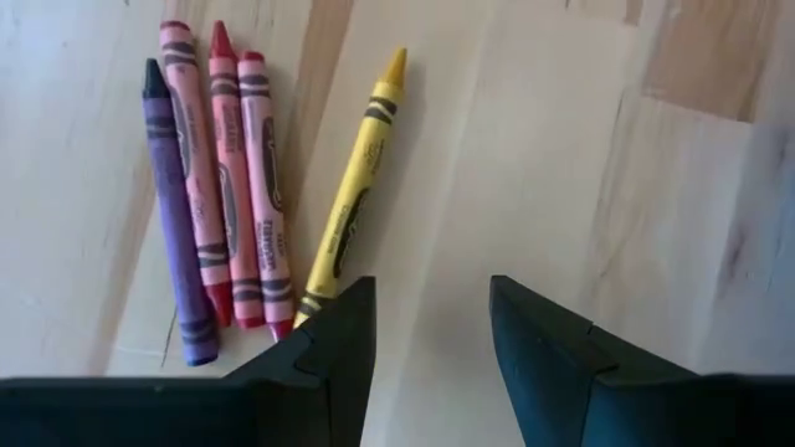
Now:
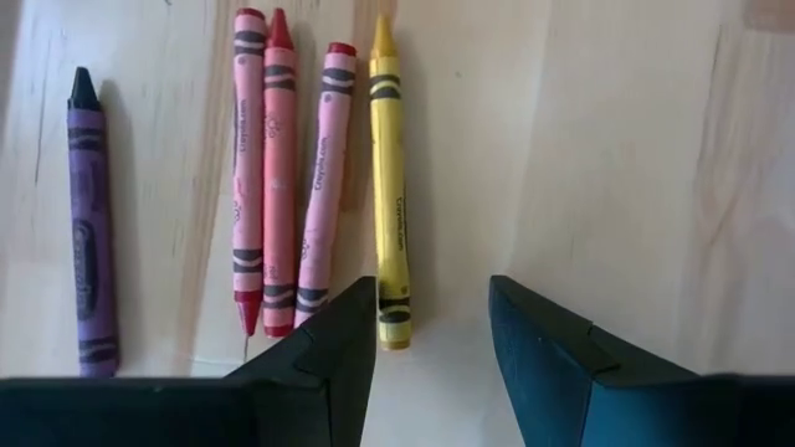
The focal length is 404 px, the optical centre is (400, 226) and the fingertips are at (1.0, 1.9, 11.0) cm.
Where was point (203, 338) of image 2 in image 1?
[125, 329]
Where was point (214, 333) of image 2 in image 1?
[136, 325]
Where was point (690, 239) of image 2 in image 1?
[584, 270]
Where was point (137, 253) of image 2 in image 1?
[66, 243]
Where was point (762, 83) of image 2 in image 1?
[652, 143]
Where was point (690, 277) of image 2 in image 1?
[581, 303]
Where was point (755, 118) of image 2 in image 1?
[646, 173]
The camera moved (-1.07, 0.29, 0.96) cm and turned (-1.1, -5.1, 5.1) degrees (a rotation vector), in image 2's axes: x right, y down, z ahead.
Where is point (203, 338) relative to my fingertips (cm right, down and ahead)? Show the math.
Same point in image 1: (125, 329)
Lens distortion: small
Corrected for the turn = (125, 329) rotated by (1.1, 5.1, -5.1) degrees = (185, 337)
Shift in x = 185 - 203 = -18 px
Pixels from centre = 185 - 400 = -215 px
Depth = (focal length * move right - pixels from centre * move ahead) / shift = (404 * (-1.07) - (-215) * 0.96) / (-18) = (-432.28 - (-206.4)) / (-18) = -225.88 / (-18) = 12.5 cm
Right of the camera = (x - centre x) * depth / focal length = (203 - 400) * 12.5 / 404 = -6.1 cm
Down from the camera = (y - centre y) * depth / focal length = (338 - 226) * 12.5 / 404 = 3.5 cm
From the fingertips = (right, down, depth) - fingertips = (-6.1, 3.5, 12.5) - (1.0, 1.9, 11.0) = (-7.1, 1.6, 1.5) cm
Would closing now pinch that exact spot? no
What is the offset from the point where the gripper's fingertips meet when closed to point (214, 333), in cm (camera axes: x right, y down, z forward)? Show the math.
Same point in image 1: (136, 325)
Lens distortion: small
Corrected for the turn = (136, 325) rotated by (1.1, 5.1, -5.1) degrees = (194, 332)
Shift in x = 194 - 214 = -20 px
Pixels from centre = 194 - 400 = -206 px
Depth = (focal length * move right - pixels from centre * move ahead) / shift = (404 * (-1.07) - (-206) * 0.96) / (-20) = (-432.28 - (-197.76)) / (-20) = -234.52 / (-20) = 11.7 cm
Right of the camera = (x - centre x) * depth / focal length = (214 - 400) * 11.7 / 404 = -5.4 cm
Down from the camera = (y - centre y) * depth / focal length = (333 - 226) * 11.7 / 404 = 3.1 cm
From the fingertips = (right, down, depth) - fingertips = (-5.4, 3.1, 11.7) - (1.0, 1.9, 11.0) = (-6.4, 1.2, 0.7) cm
Would closing now pinch that exact spot? no
